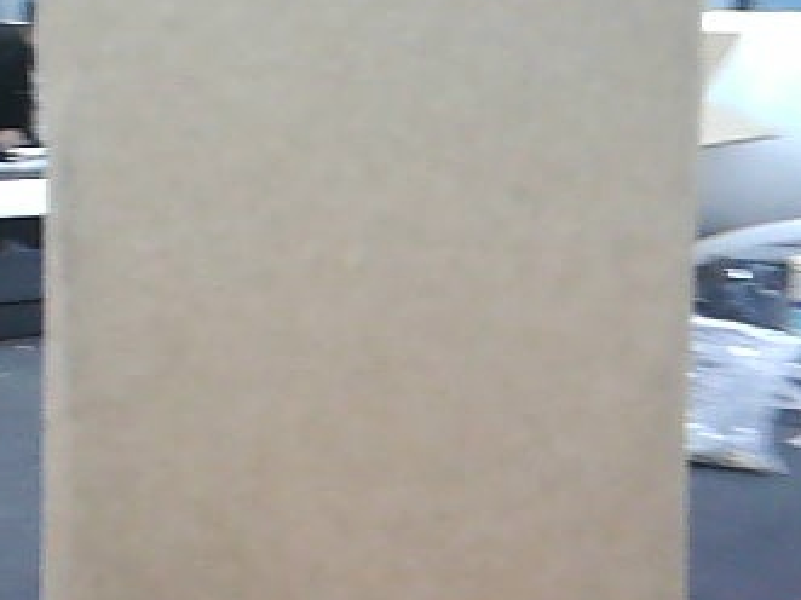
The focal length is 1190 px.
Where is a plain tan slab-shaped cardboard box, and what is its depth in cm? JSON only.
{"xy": [373, 216], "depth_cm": 9.2}
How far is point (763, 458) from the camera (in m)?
0.919
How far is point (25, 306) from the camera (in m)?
1.364
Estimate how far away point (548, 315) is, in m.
0.091
